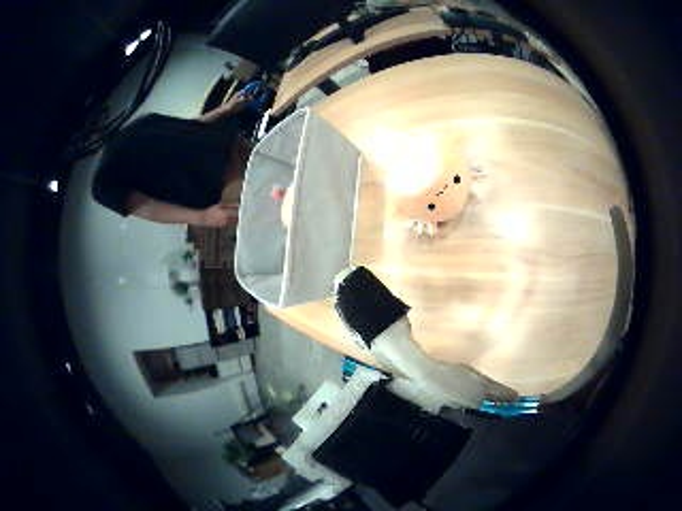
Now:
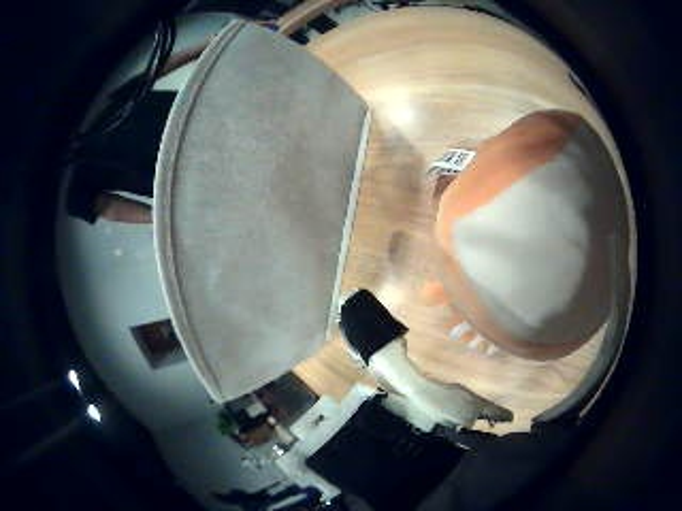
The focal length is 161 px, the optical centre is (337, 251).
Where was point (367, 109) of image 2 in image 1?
[359, 152]
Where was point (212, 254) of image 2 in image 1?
[310, 198]
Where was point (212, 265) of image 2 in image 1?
[310, 202]
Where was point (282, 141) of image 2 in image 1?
[331, 166]
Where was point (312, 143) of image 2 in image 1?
[340, 168]
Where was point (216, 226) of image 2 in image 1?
[313, 189]
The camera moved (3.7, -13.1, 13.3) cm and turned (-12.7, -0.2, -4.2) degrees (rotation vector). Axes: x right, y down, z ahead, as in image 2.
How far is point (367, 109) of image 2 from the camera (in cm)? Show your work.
In image 1: (359, 152)
Lens distortion: too large to triangulate
Estimated depth ≈ 13.4 cm
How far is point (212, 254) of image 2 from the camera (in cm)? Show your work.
In image 1: (310, 198)
Lens distortion: too large to triangulate
Estimated depth ≈ 7.3 cm
